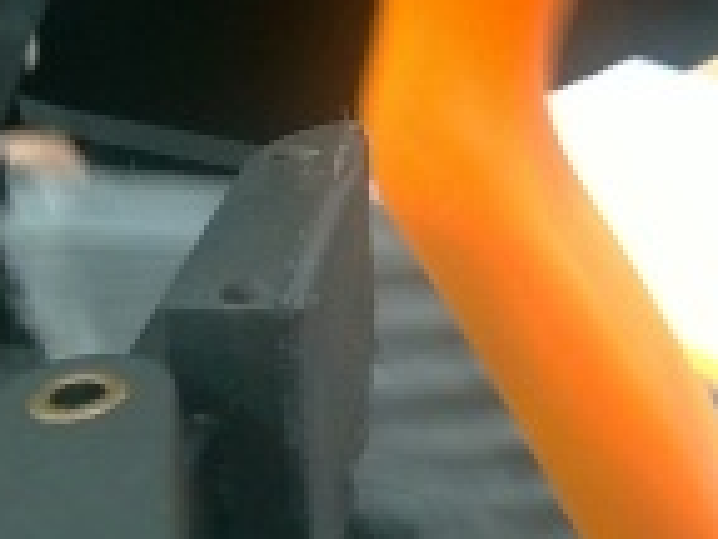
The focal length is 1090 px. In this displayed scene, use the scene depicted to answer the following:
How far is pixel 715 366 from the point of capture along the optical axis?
365mm

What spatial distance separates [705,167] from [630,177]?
0.036 meters

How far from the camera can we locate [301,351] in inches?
3.01

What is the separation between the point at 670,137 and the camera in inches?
20.72

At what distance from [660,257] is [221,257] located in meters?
0.380

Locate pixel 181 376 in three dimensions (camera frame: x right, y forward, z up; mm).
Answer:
(-12, 77, -7)

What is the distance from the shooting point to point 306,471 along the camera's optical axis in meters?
0.078

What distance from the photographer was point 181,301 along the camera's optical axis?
0.076m

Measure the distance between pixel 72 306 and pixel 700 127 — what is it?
0.416m

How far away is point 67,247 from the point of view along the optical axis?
18.1 cm

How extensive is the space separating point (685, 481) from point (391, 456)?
5.9 centimetres

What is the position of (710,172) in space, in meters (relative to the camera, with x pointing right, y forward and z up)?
(0.165, 0.490, 0.045)

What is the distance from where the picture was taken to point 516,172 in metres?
0.089

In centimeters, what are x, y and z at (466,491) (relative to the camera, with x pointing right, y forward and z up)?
(1.4, 14.1, -2.9)

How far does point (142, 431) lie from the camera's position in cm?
6.9

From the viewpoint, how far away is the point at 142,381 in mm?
74
